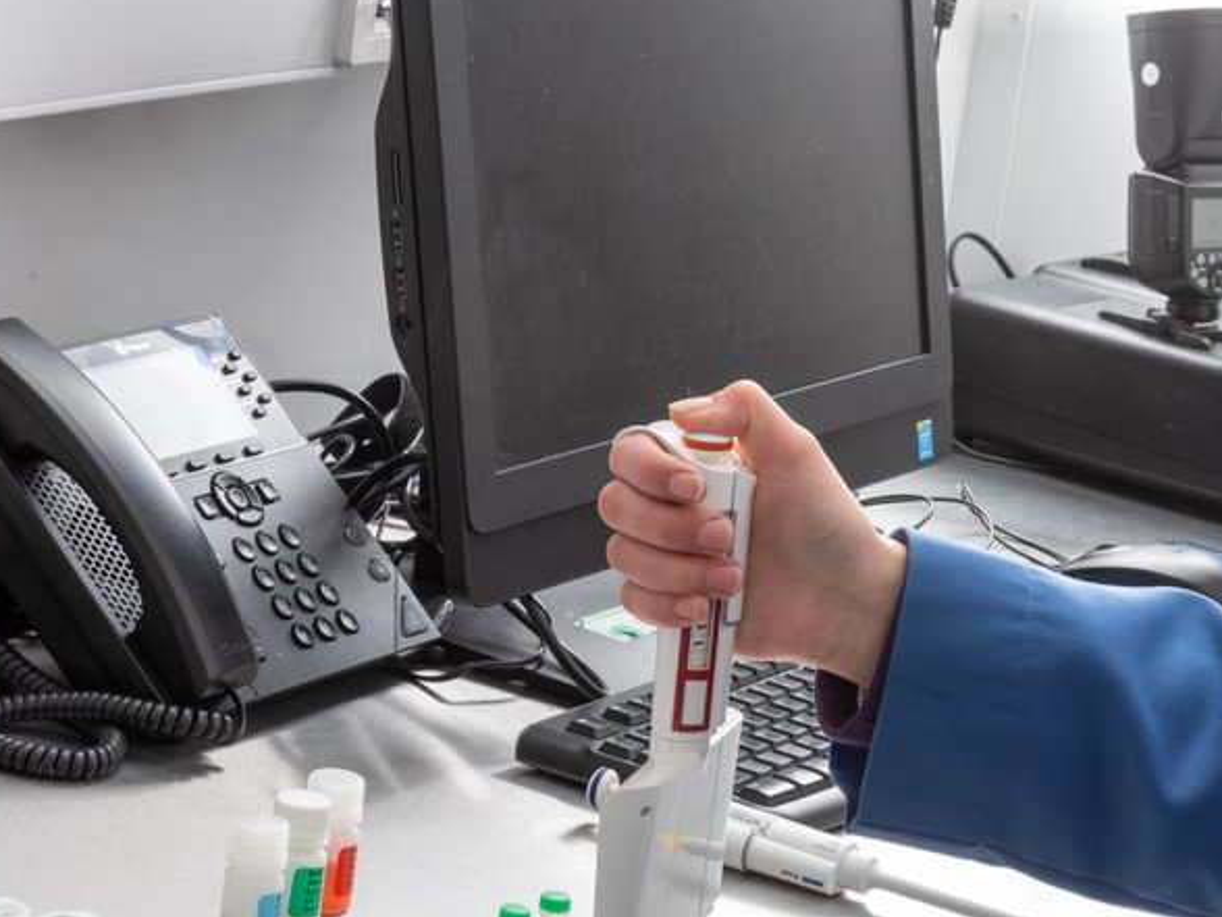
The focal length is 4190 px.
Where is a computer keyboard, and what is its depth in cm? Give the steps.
Pixel: (759, 757)
Edges: (520, 730), (828, 751)
Span in the image = √((828 − 520)² + (751 − 730)²) = 309 px
Physical span ≈ 13.9 cm
Depth = focal length × physical span / span in the image = 4190 × 13.9 / 309 = 188.5 cm
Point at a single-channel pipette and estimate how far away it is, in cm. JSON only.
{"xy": [855, 872], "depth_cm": 178.7}
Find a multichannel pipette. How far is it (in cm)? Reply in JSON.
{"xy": [672, 795], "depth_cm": 156.9}
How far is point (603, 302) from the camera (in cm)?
193.4
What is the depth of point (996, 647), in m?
1.70
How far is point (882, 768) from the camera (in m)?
1.70
